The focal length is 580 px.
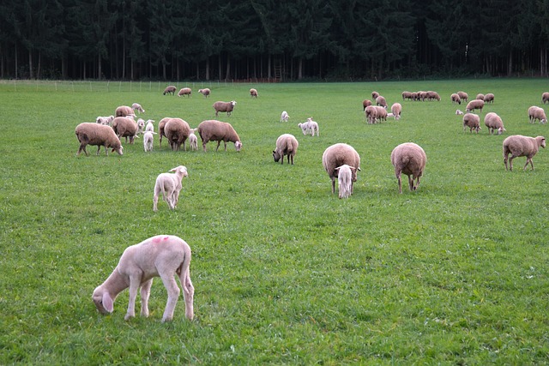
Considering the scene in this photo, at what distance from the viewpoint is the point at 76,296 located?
8211 millimetres

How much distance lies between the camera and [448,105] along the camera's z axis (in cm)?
5228

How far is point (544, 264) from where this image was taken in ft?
32.0

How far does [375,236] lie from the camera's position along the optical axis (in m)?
11.6

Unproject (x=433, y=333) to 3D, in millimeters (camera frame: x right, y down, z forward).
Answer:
(1969, 1858, 7238)

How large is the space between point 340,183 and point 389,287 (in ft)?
21.4

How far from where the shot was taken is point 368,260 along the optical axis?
10133mm

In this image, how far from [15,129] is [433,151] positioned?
2107 centimetres

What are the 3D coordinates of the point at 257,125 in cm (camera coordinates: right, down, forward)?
(-101, -347, 3531)

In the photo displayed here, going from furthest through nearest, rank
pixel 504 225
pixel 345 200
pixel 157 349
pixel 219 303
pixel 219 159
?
pixel 219 159, pixel 345 200, pixel 504 225, pixel 219 303, pixel 157 349

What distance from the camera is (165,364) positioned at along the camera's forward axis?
641 centimetres

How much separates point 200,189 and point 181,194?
1.00 metres

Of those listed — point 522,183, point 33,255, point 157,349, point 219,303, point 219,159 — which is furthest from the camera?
point 219,159

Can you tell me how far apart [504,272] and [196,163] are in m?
13.9

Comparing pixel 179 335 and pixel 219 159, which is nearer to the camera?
pixel 179 335

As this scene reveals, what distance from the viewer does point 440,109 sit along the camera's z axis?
47.9 metres

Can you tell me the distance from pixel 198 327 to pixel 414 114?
38628 millimetres

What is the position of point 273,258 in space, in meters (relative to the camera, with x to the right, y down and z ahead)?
(-0.02, 1.31, 10.12)

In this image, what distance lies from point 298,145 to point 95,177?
11155 millimetres

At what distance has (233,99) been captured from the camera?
57.9m

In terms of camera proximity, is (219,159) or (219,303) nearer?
(219,303)

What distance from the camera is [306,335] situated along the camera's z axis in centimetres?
714

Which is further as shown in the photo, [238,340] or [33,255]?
[33,255]
